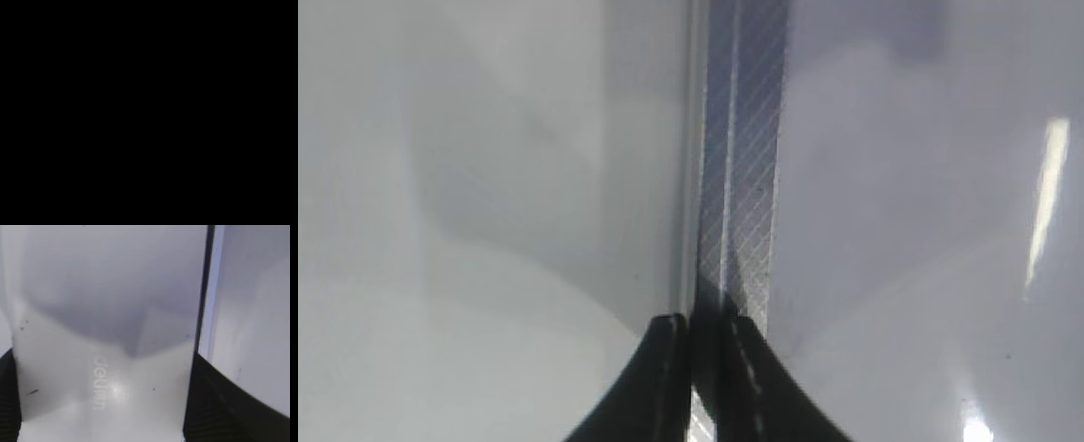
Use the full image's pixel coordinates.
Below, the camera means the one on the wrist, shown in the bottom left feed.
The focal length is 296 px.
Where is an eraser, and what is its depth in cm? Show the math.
Pixel: (102, 290)
Endpoints: (10, 314), (197, 314)
Span in the image = 197 − 10 = 187 px
Actual span ≈ 6.0 cm
Depth = focal length × actual span / span in the image = 296 × 6.0 / 187 = 9.5 cm
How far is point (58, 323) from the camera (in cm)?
9.5
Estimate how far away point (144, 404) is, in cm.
10.5
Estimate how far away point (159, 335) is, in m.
0.10
